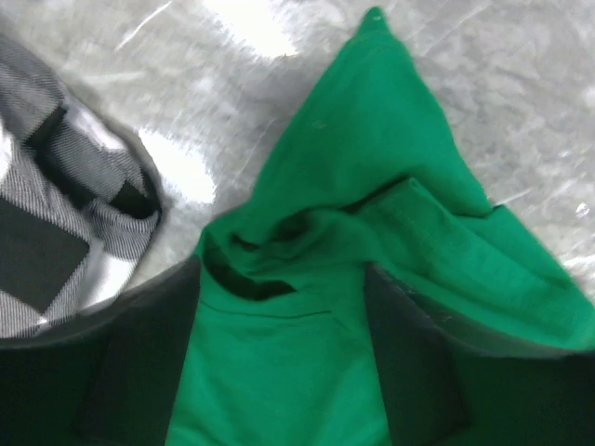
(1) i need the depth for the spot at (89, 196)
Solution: About 16 cm from the camera.
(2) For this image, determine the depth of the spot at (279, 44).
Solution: 16 cm or so.
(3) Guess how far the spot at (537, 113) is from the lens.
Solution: The depth is 17 cm.
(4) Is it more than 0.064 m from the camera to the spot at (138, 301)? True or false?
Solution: true
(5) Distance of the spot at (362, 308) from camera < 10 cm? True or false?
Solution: false
